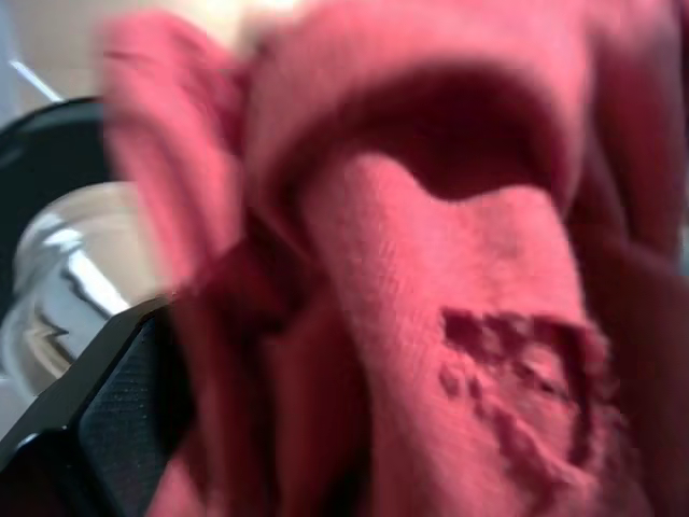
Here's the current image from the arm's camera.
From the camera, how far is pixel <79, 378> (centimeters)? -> 6.9 cm
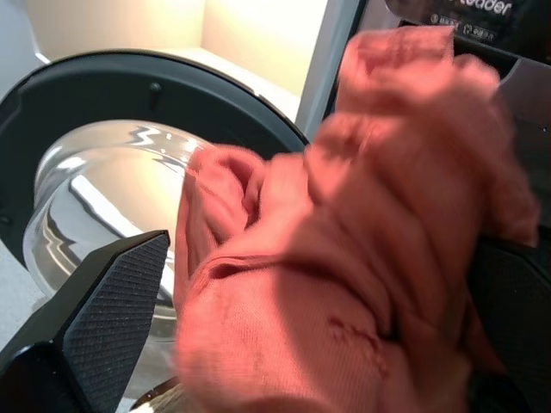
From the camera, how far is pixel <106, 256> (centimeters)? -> 8.1 cm
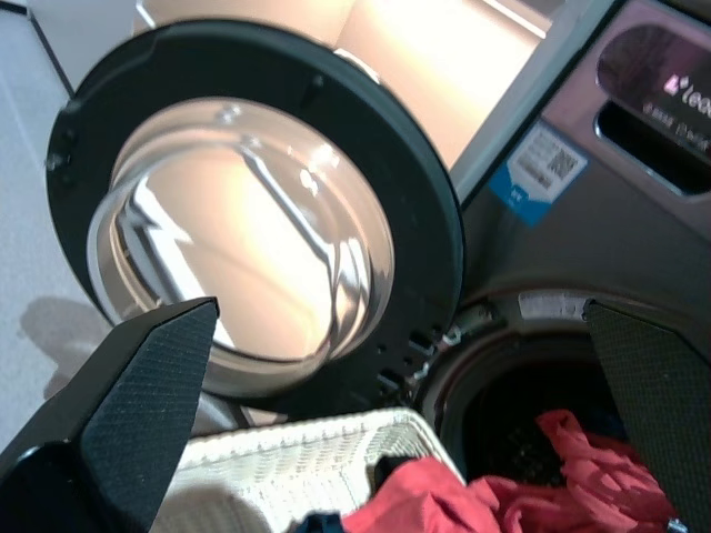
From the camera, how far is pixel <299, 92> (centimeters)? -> 34.4 cm
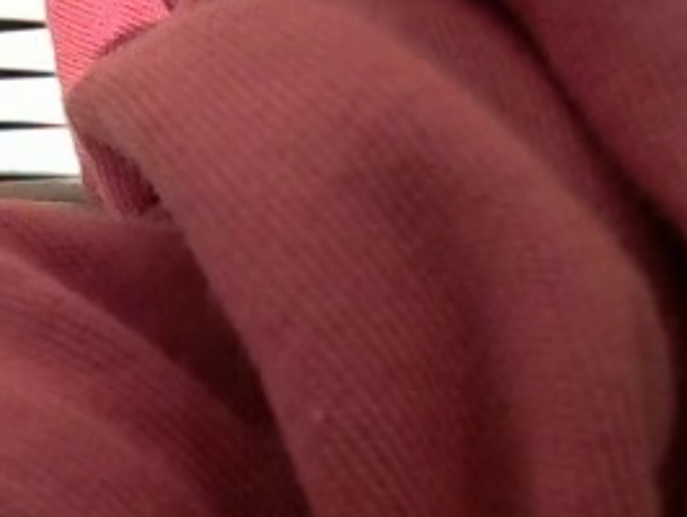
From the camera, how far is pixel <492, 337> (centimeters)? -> 6.7 cm
